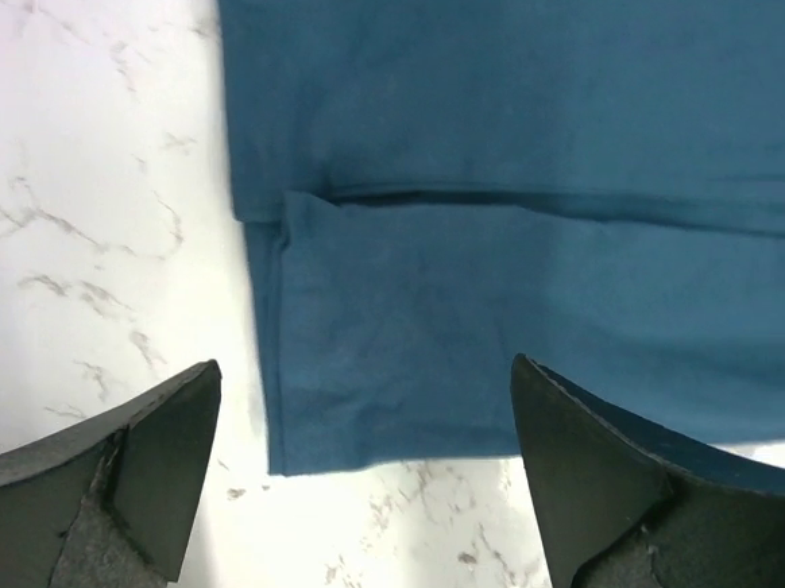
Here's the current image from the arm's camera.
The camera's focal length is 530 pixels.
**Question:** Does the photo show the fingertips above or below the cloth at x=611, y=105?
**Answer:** In the photo, the fingertips are below the cloth at x=611, y=105.

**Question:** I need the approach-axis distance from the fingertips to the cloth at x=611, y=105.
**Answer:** Approximately 13.4 cm.

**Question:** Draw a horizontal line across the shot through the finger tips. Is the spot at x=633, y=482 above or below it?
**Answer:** In the shot, the spot at x=633, y=482 is below the finger tips.

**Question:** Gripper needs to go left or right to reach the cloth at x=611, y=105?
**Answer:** The cloth at x=611, y=105? right.

